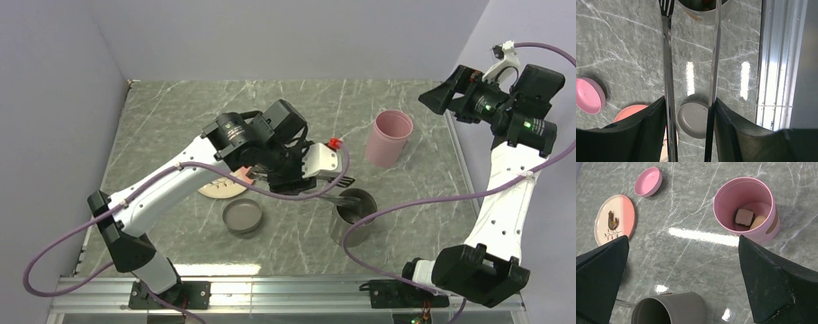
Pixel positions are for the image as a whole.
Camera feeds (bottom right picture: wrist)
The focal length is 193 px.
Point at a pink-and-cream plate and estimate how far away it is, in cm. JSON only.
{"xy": [615, 220], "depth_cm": 70.8}
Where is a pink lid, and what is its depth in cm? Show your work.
Position in the image: (649, 181)
Opposite edges: (637, 194), (659, 171)
Span in the image = sqrt((659 - 637)^2 + (194 - 171)^2) = 32 px
Physical span: about 11.3 cm
Depth = focal length * physical span / span in the image = 193 * 11.3 / 32 = 68.2 cm
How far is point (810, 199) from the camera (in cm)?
42.8
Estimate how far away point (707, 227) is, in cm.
53.3
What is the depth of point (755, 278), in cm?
10.9
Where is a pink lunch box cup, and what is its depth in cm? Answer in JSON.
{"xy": [747, 209], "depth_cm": 45.9}
